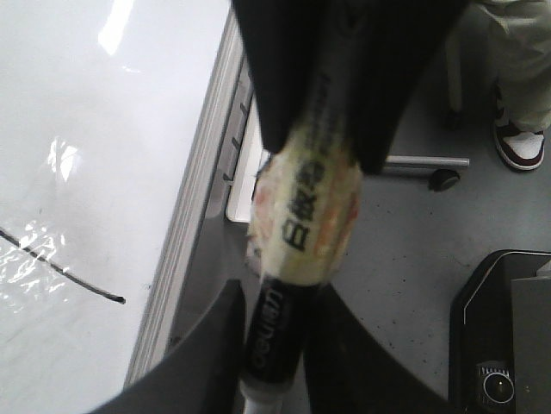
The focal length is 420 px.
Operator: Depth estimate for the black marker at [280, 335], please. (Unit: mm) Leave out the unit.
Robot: 103
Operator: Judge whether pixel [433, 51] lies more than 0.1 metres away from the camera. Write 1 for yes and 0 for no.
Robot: 0
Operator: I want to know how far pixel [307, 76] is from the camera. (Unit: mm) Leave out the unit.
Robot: 82
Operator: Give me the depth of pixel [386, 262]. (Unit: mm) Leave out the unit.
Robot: 1025
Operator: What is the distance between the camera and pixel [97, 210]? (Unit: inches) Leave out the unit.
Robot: 9.5
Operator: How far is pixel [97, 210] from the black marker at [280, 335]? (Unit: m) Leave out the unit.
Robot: 0.174
